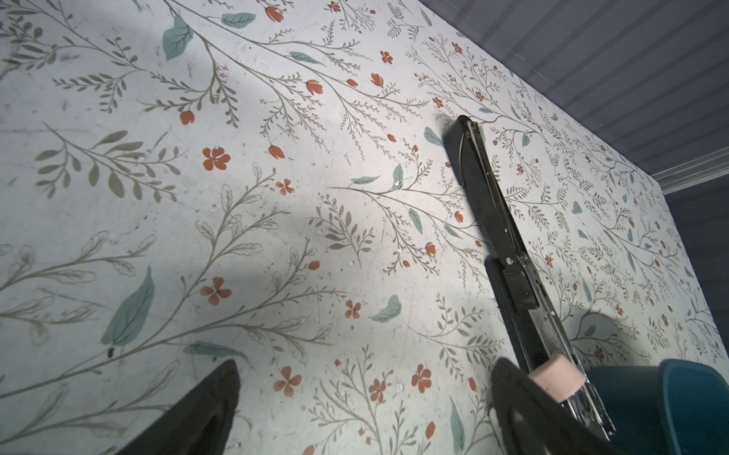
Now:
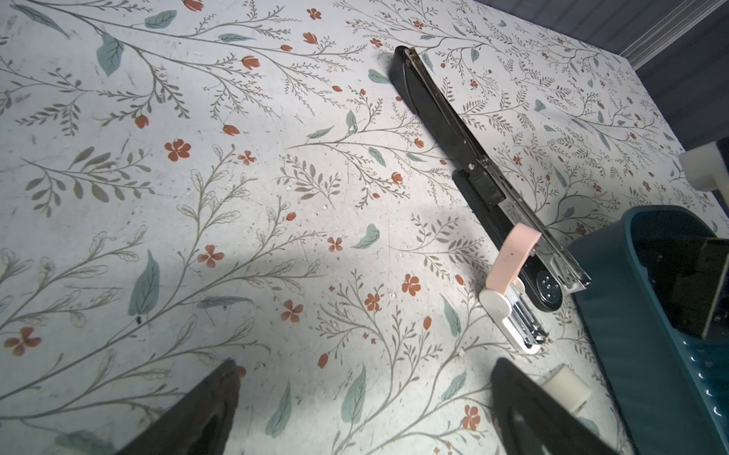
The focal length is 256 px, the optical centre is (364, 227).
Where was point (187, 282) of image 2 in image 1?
[181, 317]
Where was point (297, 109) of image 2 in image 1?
[348, 149]
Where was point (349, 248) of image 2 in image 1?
[366, 317]
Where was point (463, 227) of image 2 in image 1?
[486, 322]
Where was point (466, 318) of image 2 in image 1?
[471, 433]
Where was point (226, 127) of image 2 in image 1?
[272, 148]
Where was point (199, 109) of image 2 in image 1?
[250, 121]
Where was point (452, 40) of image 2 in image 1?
[507, 120]
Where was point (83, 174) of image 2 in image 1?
[105, 159]
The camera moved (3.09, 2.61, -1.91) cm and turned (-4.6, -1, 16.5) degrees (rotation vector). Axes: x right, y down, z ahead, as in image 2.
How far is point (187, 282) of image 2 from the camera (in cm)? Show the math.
In image 1: (181, 317)
Lens distortion: small
Corrected for the turn = (181, 317) rotated by (4.6, 1, -16.5) degrees = (222, 339)
Shift in y = 339 - 282 = 57 px
Pixels from centre = 339 - 227 = 112 px
Depth = (focal length * move down - pixels from centre * move ahead) / shift = (256 * 2.61 - 112 * (-1.91)) / 57 = (668.16 - (-213.92)) / 57 = 882.08 / 57 = 15.5 cm
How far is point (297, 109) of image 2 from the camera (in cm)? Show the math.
In image 1: (348, 149)
Lens distortion: small, but non-square pixels can throw off triangulation
Depth by eye: about 23.1 cm
